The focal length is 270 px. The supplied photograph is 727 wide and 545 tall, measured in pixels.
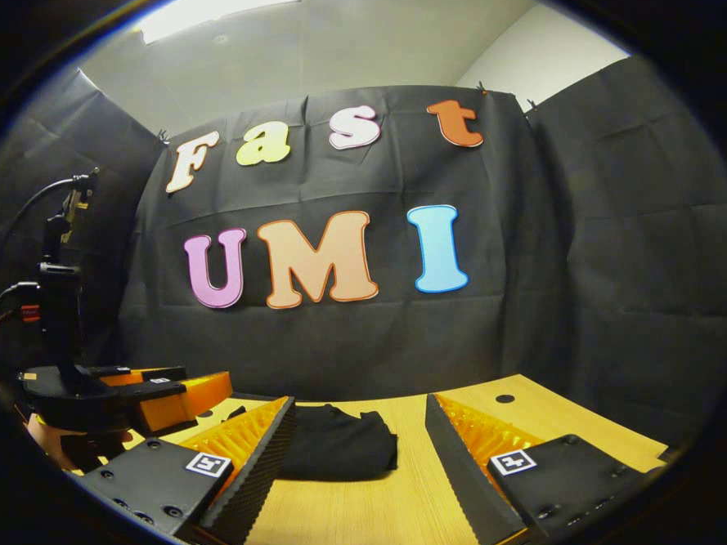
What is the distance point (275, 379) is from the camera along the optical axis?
71.7cm

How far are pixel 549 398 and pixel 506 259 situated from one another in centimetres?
47.0

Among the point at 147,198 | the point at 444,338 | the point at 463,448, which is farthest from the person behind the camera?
the point at 147,198

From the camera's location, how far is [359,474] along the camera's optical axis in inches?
12.36

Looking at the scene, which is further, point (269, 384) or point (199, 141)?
point (199, 141)

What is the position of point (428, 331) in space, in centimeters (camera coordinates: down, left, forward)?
(18.1, -18.3, 71.5)

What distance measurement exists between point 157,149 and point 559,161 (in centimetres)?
176.8

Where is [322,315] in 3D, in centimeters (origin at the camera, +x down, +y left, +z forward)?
(13.6, 11.4, 74.3)

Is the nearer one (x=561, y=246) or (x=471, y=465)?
(x=471, y=465)

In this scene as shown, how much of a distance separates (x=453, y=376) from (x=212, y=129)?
1433 mm

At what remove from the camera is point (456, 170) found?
785mm

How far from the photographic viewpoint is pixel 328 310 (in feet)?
2.444

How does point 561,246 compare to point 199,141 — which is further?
point 199,141

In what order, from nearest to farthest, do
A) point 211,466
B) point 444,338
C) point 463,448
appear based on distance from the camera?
point 211,466 → point 463,448 → point 444,338

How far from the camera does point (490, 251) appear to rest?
73.7cm

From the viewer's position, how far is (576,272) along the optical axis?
691 mm

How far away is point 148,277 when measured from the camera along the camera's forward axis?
2.687 ft

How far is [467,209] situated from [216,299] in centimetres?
85.7

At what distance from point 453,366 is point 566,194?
31.89 inches

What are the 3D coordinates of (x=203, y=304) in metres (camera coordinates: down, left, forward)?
(0.108, 0.541, 0.790)

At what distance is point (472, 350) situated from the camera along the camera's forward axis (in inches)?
27.43

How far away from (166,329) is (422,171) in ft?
3.563

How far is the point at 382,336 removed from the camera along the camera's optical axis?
0.722 meters
